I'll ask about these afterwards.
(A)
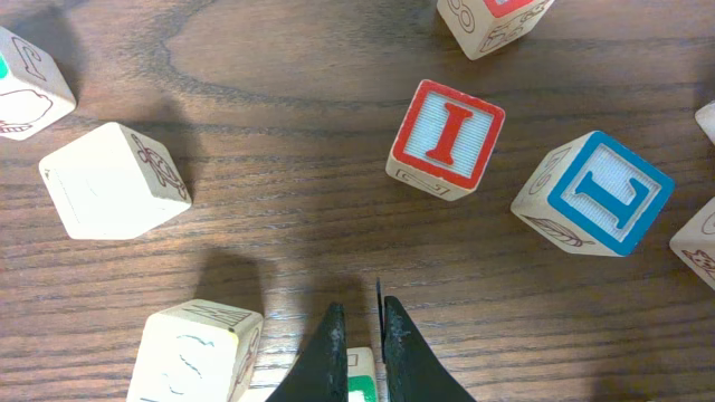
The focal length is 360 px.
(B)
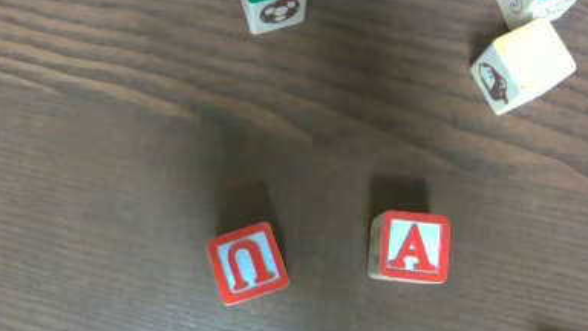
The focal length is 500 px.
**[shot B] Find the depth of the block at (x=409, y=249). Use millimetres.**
219 millimetres

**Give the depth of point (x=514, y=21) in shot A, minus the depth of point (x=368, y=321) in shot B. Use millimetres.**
-110 millimetres

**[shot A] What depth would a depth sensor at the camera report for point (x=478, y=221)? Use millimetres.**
143 millimetres

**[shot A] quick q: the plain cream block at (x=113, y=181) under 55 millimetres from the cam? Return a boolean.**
false

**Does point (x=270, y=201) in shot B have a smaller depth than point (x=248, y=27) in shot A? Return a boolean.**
false

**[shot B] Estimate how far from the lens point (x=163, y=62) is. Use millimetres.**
268 millimetres

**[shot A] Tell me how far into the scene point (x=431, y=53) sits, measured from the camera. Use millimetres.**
151 millimetres

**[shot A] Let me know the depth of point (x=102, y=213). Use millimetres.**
118 millimetres

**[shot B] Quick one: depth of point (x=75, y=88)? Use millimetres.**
263 millimetres

